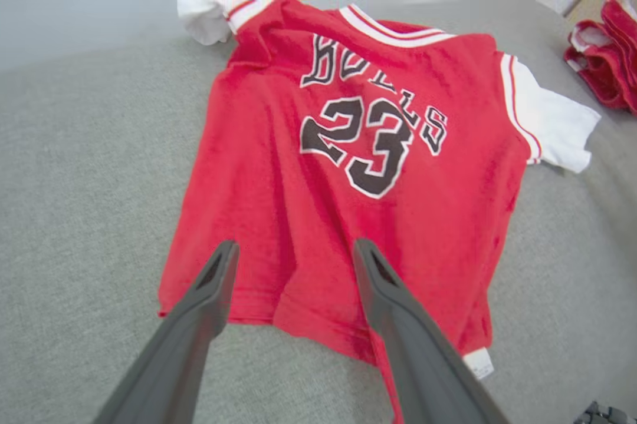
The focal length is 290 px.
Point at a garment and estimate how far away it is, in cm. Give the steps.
Position in the image: (383, 122)
Edges: (206, 122), (500, 251)
Apparent size = sqrt((500 - 206)**2 + (251 - 122)**2) = 321 px
True size ~ 24.1 cm
Depth = focal length * true size / apparent size = 290 * 24.1 / 321 = 21.8 cm
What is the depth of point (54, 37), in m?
0.427
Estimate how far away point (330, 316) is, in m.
0.166
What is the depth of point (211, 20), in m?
0.247
